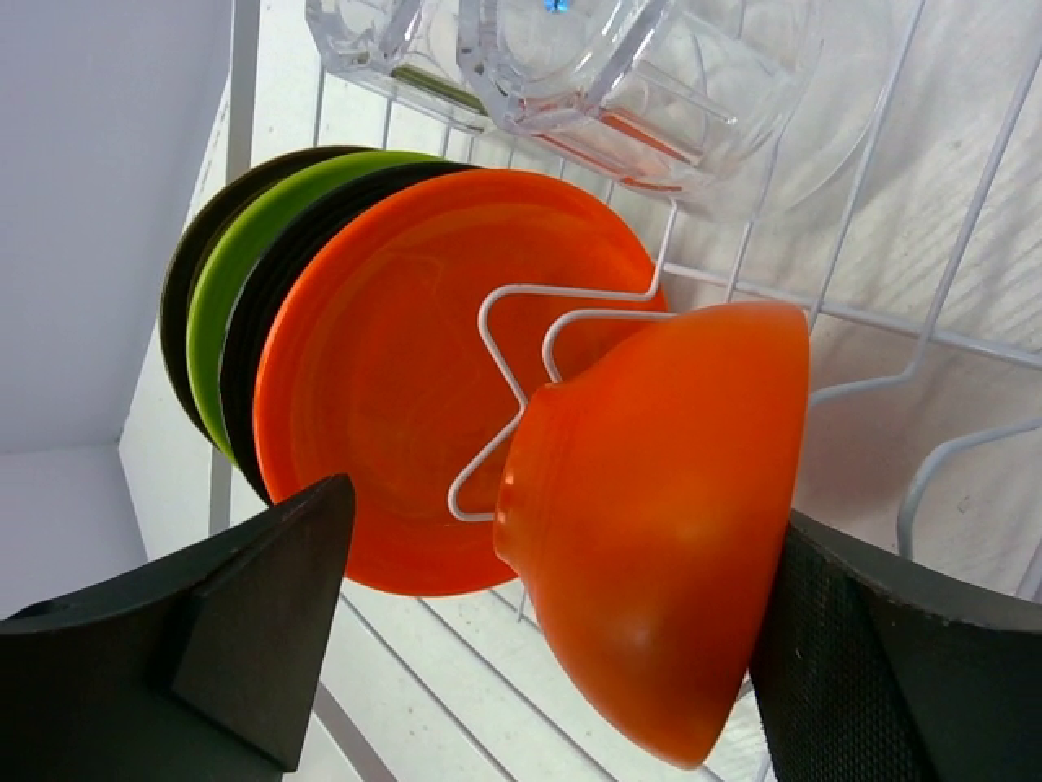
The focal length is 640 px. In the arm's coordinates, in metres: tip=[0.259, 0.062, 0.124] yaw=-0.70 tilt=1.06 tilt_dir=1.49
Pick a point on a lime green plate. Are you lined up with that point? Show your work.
Lime green plate: pixel (262, 220)
Where the gripper would land, going straight down: (759, 432)
Error right in the image: about -0.107 m
Error up in the image: about 0.071 m
Image right, in the arm's axes = (cos(yaw), sin(yaw)) = (cos(-0.70), sin(-0.70)) = (0.765, -0.644)
Image up, in the arm's axes = (-sin(yaw), cos(yaw)) = (0.644, 0.765)
Move = error right * image right + error up * image up = -0.107 * (0.765, -0.644) + 0.071 * (0.644, 0.765) = (-0.036, 0.123) m
New position = tip + move = (0.259, 0.062) + (-0.036, 0.123) = (0.223, 0.185) m
Distance to move = sqrt((-0.036)^2 + 0.123^2) = 0.128 m
Lined up (within 0.02 m)? 0.128 >= 0.02, so no
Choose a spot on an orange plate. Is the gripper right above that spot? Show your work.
Orange plate: pixel (381, 390)
Where the gripper would land, going straight down: (759, 432)
Error right in the image: about -0.073 m
Error up in the image: about 0.015 m
Image right, in the arm's axes = (cos(yaw), sin(yaw)) = (cos(-0.70), sin(-0.70)) = (0.765, -0.644)
Image up, in the arm's axes = (-sin(yaw), cos(yaw)) = (0.644, 0.765)
Move = error right * image right + error up * image up = -0.073 * (0.765, -0.644) + 0.015 * (0.644, 0.765) = (-0.046, 0.058) m
New position = tip + move = (0.259, 0.062) + (-0.046, 0.058) = (0.213, 0.120) m
Distance to move = sqrt((-0.046)^2 + 0.058^2) = 0.074 m
Lined up (within 0.02 m)? 0.074 >= 0.02, so no
